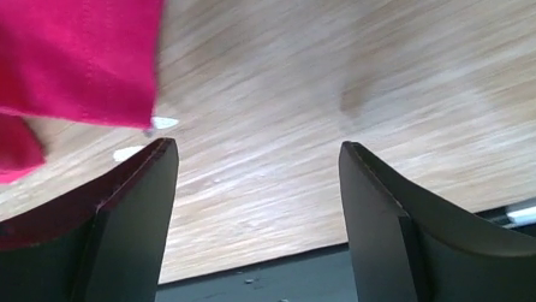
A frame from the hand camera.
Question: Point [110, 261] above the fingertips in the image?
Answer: No.

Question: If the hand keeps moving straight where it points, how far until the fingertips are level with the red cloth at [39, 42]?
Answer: 2.2 centimetres.

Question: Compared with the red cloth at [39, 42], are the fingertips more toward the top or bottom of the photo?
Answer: Bottom.

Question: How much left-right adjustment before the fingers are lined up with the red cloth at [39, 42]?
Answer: 6.7 centimetres left.

